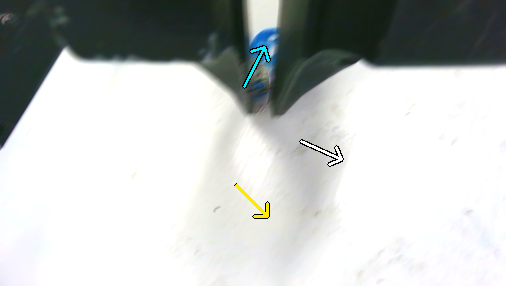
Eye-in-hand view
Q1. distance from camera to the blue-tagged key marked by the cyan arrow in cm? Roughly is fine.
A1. 16 cm

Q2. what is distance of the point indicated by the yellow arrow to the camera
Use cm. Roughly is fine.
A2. 14 cm

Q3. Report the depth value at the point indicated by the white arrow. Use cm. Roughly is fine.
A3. 14 cm

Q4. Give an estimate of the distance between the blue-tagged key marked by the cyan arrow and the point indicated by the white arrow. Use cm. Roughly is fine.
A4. 8 cm

